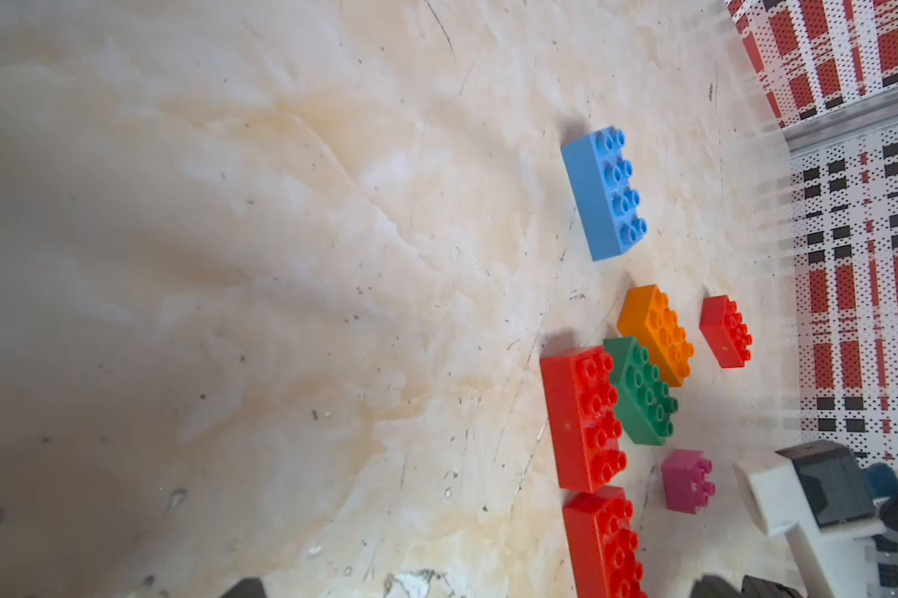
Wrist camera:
Operator: If this photo were flipped upside down, would the blue brick at (597, 172) appear below the orange brick at (649, 323)?
a) yes b) no
Robot: a
Operator: Would the horizontal pixel coordinate of the centre be smaller than that of the green brick at (645, 409)?
a) yes b) no
Robot: a
Operator: If a banner gradually covered the image from the bottom up, which of the orange brick at (649, 323) or the blue brick at (597, 172) would be hidden first?
a) the blue brick b) the orange brick
Robot: b
Operator: Suppose a sheet of paper hides the photo's left half. Would most of the green brick at (645, 409) be hidden?
a) yes b) no
Robot: b
